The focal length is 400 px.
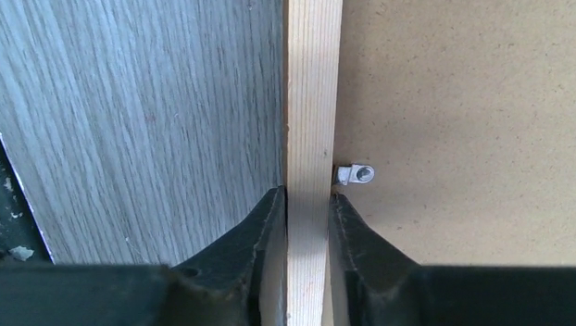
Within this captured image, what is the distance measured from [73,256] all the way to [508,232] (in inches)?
7.24

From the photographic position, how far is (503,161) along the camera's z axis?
0.151m

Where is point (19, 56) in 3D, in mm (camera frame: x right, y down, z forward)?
(-82, -33, 127)

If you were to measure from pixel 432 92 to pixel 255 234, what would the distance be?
80 millimetres

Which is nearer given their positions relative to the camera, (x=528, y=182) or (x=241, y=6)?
(x=241, y=6)

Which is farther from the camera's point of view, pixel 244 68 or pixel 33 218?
pixel 33 218

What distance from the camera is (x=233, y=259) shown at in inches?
3.30

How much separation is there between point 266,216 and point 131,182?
66 mm

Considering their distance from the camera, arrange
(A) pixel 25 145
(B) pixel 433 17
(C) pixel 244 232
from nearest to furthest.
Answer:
(C) pixel 244 232
(B) pixel 433 17
(A) pixel 25 145

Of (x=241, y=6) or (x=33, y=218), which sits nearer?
(x=241, y=6)

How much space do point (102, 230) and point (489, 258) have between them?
166 mm

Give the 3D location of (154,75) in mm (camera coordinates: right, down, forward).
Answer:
(-43, -29, 133)

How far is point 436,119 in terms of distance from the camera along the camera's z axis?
0.459ft

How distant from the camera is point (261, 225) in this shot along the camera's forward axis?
106 millimetres

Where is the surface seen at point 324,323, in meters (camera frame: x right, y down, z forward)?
(0.018, 0.077, 0.192)

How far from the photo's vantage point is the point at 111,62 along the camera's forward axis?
13.0 cm

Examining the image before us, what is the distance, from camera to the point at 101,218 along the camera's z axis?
6.28 inches

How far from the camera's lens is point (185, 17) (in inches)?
4.89

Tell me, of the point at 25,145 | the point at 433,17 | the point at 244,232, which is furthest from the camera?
the point at 25,145

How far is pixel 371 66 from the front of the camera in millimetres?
128

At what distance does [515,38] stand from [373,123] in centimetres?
5.4

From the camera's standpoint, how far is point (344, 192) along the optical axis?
15.2cm

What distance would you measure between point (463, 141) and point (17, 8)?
151 mm
